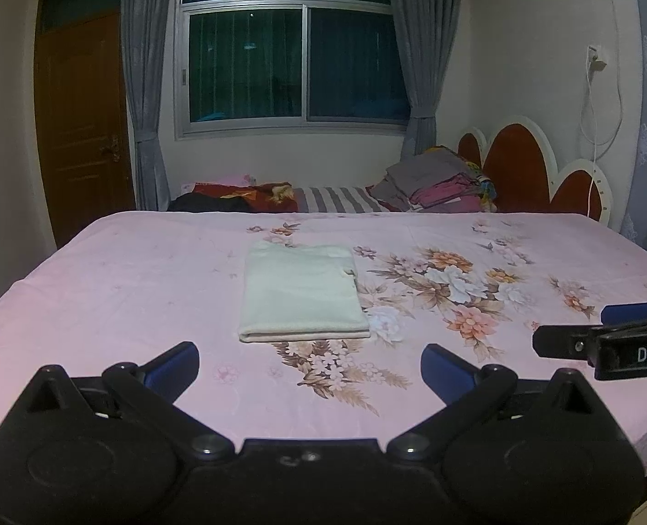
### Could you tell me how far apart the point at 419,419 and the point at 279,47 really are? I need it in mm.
2244 mm

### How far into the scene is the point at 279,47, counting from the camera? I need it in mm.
1889 mm

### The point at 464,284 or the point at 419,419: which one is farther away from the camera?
The point at 464,284

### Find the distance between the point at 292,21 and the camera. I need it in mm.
1820 mm

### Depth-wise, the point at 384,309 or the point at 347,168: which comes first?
The point at 384,309

